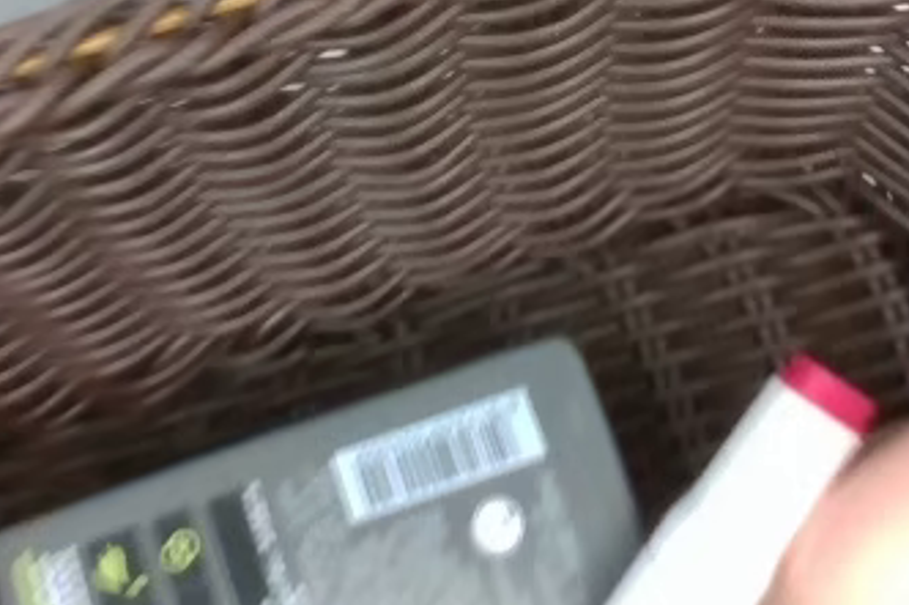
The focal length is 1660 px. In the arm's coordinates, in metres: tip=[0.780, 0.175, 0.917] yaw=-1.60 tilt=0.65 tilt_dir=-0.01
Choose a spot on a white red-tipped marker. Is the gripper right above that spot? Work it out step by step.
White red-tipped marker: at (691, 578)
Where the gripper would land: (456, 549)
Offset right in the picture ≈ 0.033 m
Offset up in the picture ≈ -0.005 m
Picture right, in the arm's axes = (cos(yaw), sin(yaw)) = (cos(-1.60), sin(-1.60)) = (-0.029, -1.000)
Picture up, in the arm's axes = (-sin(yaw), cos(yaw)) = (1.000, -0.029)
Move = offset right × picture right + offset up × picture up = 0.033 × (-0.029, -1.000) + (-0.005) × (1.000, -0.029) = (-0.006, -0.033) m
New position = tip + move = (0.780, 0.175) + (-0.006, -0.033) = (0.774, 0.142) m
Length of the move = √((-0.006)² + (-0.033)²) = 0.034 m
Lined up (within 0.02 m)? 0.034 ≥ 0.02, so no
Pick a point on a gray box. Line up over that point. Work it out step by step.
Gray box: at (324, 592)
Where the gripper would land: (456, 549)
Offset right in the picture ≈ -0.020 m
Offset up in the picture ≈ -0.007 m
Picture right, in the arm's axes = (cos(yaw), sin(yaw)) = (cos(-1.60), sin(-1.60)) = (-0.029, -1.000)
Picture up, in the arm's axes = (-sin(yaw), cos(yaw)) = (1.000, -0.029)
Move = offset right × picture right + offset up × picture up = -0.020 × (-0.029, -1.000) + (-0.007) × (1.000, -0.029) = (-0.006, 0.020) m
New position = tip + move = (0.780, 0.175) + (-0.006, 0.020) = (0.774, 0.195) m
Length of the move = √((-0.006)² + 0.020²) = 0.021 m
Already lined up (within 0.02 m)? 0.021 ≥ 0.02, so no
